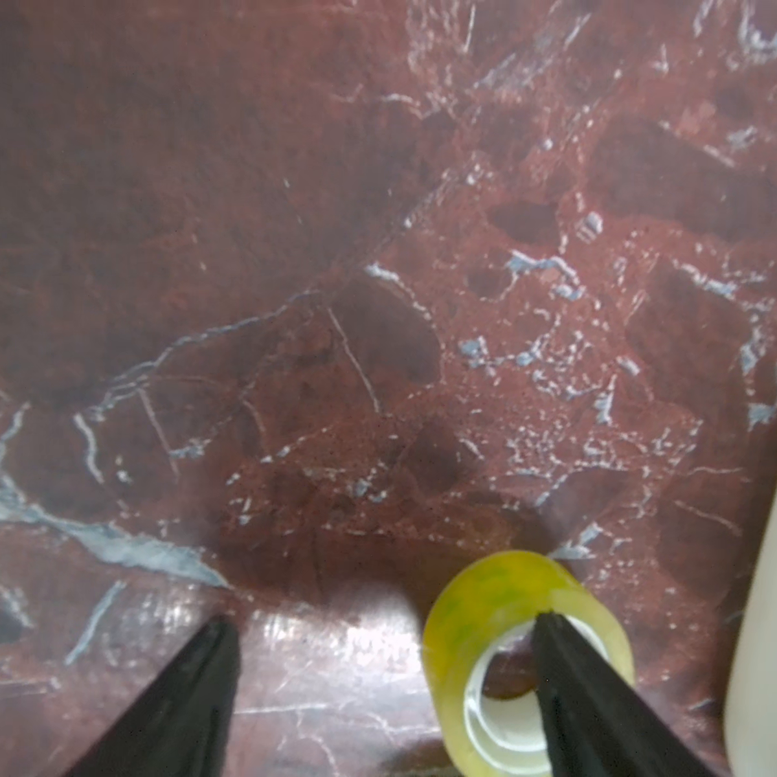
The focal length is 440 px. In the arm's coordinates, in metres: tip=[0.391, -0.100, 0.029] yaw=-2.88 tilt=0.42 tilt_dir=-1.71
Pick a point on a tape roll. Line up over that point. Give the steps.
Tape roll: pixel (512, 586)
Where the gripper would land: (376, 600)
Gap right in the picture: about 0.030 m
Gap up in the picture: about 0.007 m
Picture right, in the arm's axes = (cos(yaw), sin(yaw)) = (cos(-2.88), sin(-2.88)) = (-0.966, -0.259)
Picture up, in the arm's axes = (-sin(yaw), cos(yaw)) = (0.259, -0.966)
Move = gap right * picture right + gap up * picture up = 0.030 * (-0.966, -0.259) + 0.007 * (0.259, -0.966) = (-0.027, -0.015) m
Goal = tip + move = (0.391, -0.100) + (-0.027, -0.015) = (0.364, -0.115) m
Distance to move = sqrt((-0.027)^2 + (-0.015)^2) = 0.031 m
Already lined up (within 0.02 m)? 0.031 >= 0.02, so no
